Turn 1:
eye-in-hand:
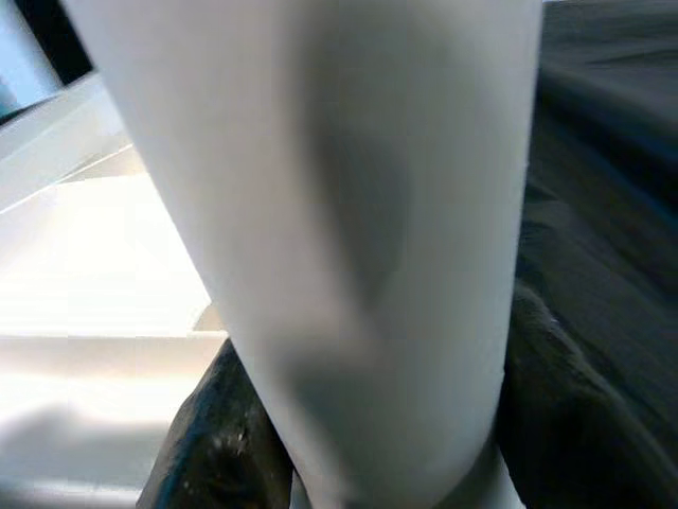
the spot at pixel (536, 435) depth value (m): 0.060
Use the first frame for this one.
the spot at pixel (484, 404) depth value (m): 0.061
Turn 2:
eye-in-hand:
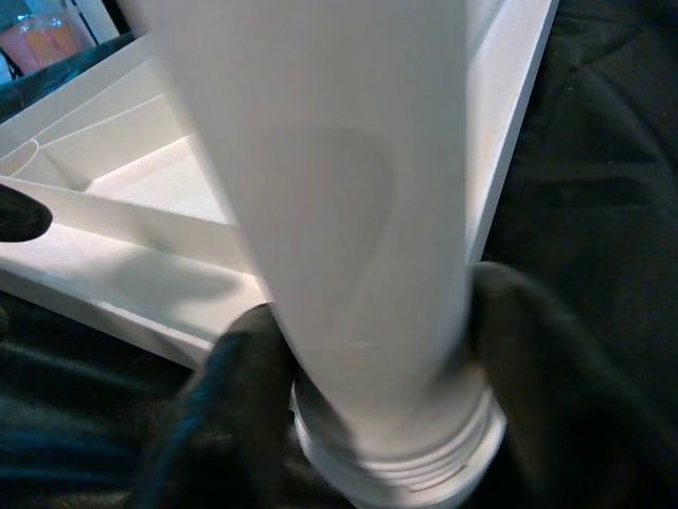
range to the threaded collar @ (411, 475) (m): 0.087
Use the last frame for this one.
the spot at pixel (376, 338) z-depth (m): 0.067
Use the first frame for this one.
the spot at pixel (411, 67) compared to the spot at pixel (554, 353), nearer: spot at pixel (411, 67)
